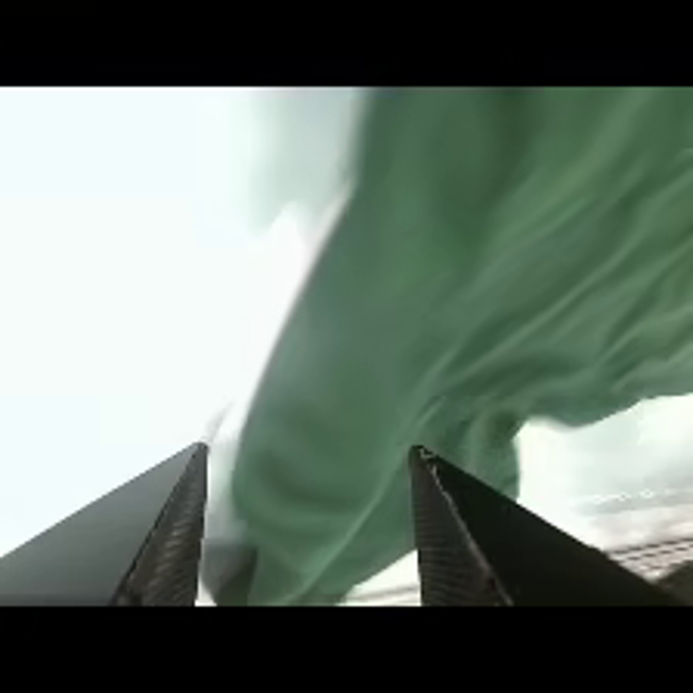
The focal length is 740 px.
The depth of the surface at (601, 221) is 0.31 m.
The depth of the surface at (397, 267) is 0.27 m.
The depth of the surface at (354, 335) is 0.29 m.
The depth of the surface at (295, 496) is 0.34 m.
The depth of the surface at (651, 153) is 0.30 m.
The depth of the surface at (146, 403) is 0.26 m.
